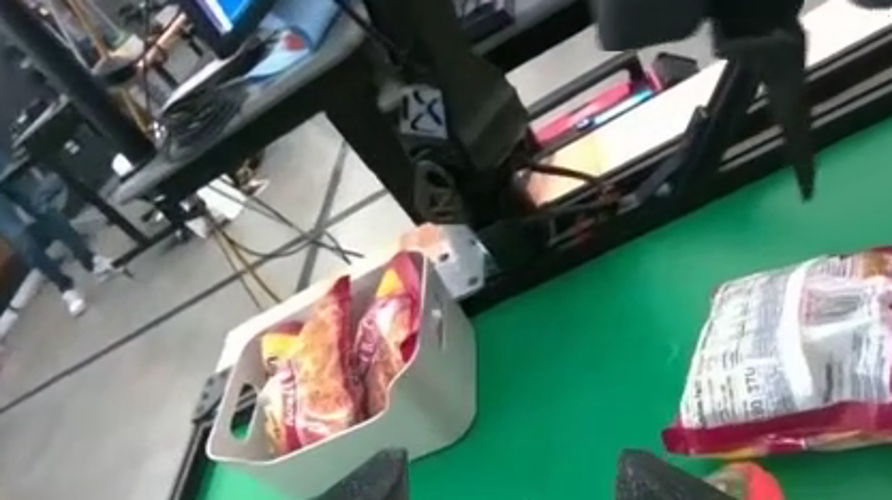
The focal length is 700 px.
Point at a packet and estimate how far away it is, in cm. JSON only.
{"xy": [803, 379], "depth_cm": 31.8}
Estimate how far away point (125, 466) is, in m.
2.82
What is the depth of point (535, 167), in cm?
54.1
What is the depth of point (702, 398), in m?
0.34
